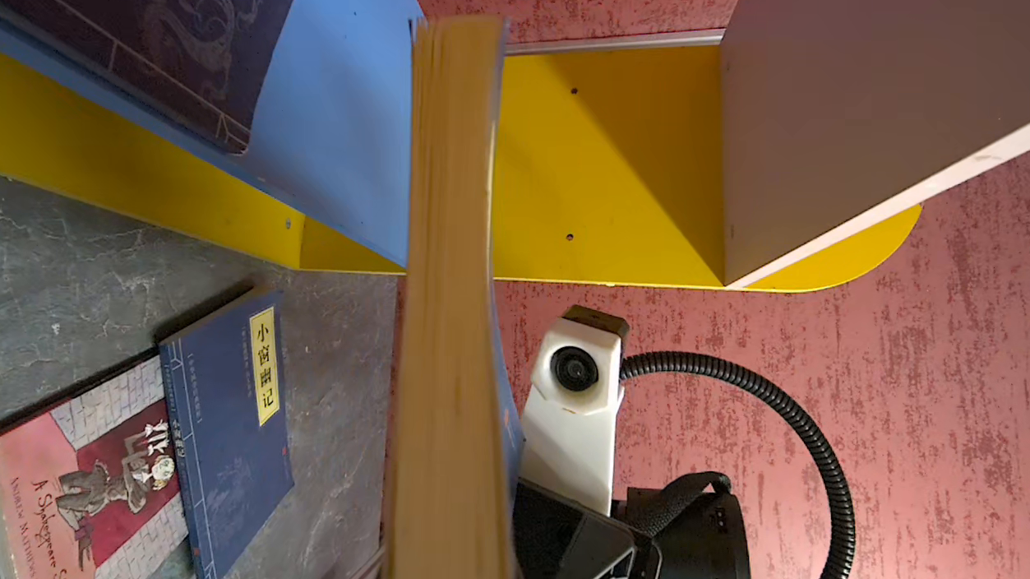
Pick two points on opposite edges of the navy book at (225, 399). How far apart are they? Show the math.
Real size ≈ 18.9 cm
Opposite edges: (219, 309), (238, 556)
Size in the image = √((238 − 219)² + (556 − 309)²) = 248 px
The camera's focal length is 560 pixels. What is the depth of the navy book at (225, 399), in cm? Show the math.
Distance = focal length × real size / size in the image = 560 × 18.9 / 248 = 42.7 cm
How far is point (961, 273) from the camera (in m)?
0.749
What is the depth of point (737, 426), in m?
0.785
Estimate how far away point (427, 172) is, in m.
0.102
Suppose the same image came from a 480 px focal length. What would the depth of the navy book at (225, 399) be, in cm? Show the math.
Distance = focal length × real size / size in the image = 480 × 18.9 / 248 = 36.6 cm
